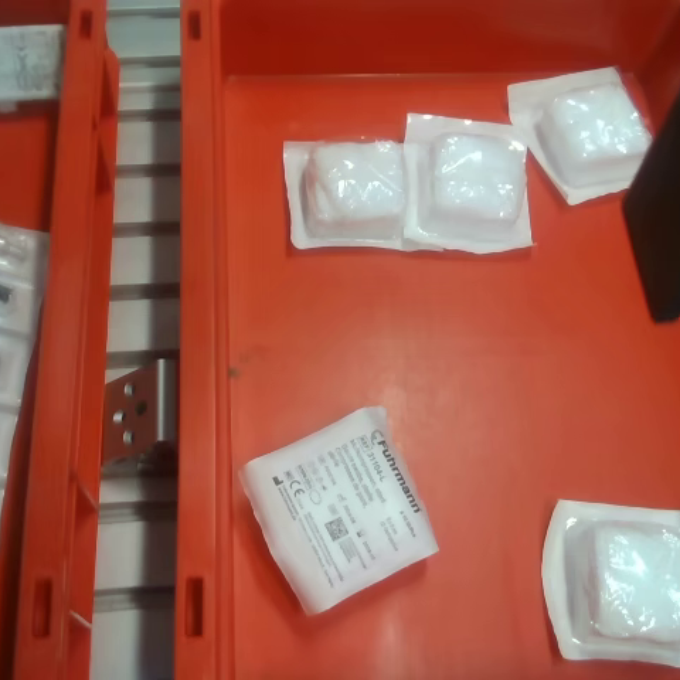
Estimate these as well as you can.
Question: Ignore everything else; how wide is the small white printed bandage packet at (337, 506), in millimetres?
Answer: 71 millimetres.

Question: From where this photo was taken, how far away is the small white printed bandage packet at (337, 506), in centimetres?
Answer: 38.4 centimetres.

